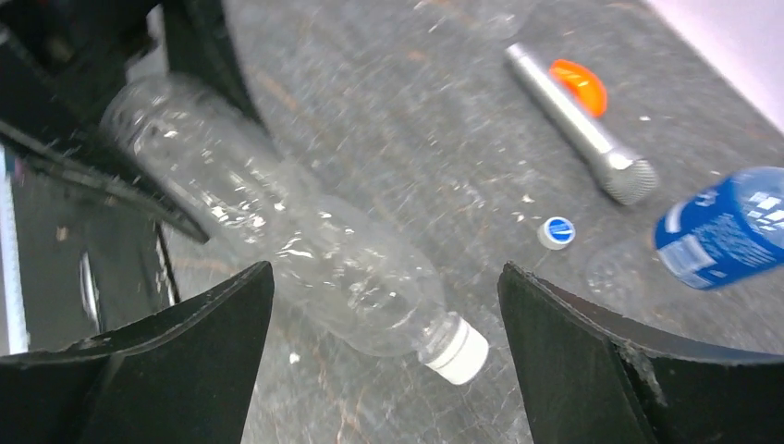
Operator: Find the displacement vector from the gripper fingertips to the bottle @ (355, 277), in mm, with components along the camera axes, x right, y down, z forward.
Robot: (-14, 7, 27)
